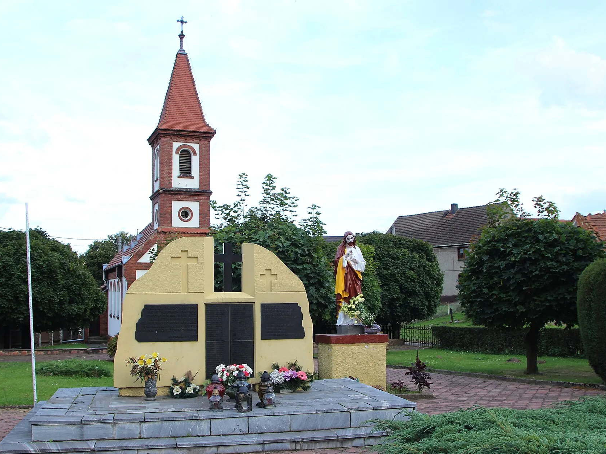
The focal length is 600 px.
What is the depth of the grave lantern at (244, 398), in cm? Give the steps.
Edges: (243, 385), (244, 412)
True span ≈ 38.0 cm
Apparent span = √((244 − 243)² + (412 − 385)²) = 27 px
Depth = focal length × true span / apparent span = 600 × 38.0 / 27 = 844.4 cm
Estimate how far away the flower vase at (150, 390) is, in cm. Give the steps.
Edges: (150, 377), (150, 400)
True span ≈ 35.6 cm
Apparent span = 400 − 377 = 23 px
Depth = focal length × true span / apparent span = 600 × 35.6 / 23 = 928.7 cm
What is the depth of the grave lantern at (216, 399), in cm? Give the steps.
Edges: (215, 386), (216, 412)
True span ≈ 35.5 cm
Apparent span = √((216 − 215)² + (412 − 386)²) = 26 px
Depth = focal length × true span / apparent span = 600 × 35.5 / 26 = 819.2 cm
